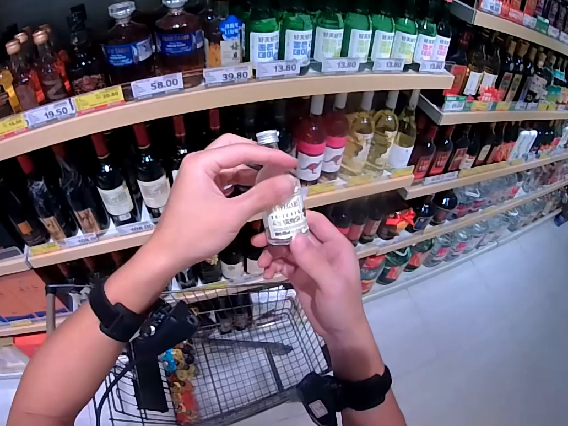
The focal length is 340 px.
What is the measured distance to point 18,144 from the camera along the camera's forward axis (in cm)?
50.3

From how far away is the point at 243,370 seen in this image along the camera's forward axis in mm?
1135

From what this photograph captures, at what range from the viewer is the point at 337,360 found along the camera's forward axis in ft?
1.10

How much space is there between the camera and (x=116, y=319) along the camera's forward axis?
0.26 m

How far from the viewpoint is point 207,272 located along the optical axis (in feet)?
3.82

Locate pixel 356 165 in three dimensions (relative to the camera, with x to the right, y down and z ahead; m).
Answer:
(0.220, -0.142, 1.009)

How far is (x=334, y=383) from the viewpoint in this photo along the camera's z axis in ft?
1.08

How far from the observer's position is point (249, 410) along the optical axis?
1.02m

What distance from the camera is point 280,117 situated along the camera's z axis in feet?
2.60

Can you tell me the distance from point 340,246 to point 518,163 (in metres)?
1.51

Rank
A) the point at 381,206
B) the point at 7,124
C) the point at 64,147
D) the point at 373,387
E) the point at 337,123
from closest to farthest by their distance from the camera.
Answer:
1. the point at 373,387
2. the point at 7,124
3. the point at 64,147
4. the point at 337,123
5. the point at 381,206

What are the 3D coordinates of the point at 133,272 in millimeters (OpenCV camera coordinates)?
(-125, 50, 262)

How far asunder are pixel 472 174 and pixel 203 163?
4.377ft

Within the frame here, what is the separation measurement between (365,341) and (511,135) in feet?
4.43

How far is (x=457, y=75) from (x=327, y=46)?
0.48 m

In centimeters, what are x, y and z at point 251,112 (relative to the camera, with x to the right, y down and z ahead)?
(-7.1, -22.8, 75.0)

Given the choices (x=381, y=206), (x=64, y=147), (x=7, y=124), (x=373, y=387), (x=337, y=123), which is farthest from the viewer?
(x=381, y=206)

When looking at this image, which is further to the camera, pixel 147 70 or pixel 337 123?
pixel 337 123

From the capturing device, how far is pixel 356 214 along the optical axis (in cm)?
124.0

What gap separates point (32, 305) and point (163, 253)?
110.3 cm

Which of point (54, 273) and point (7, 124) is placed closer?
point (7, 124)

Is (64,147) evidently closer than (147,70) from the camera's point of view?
No

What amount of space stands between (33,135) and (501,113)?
1.30 meters
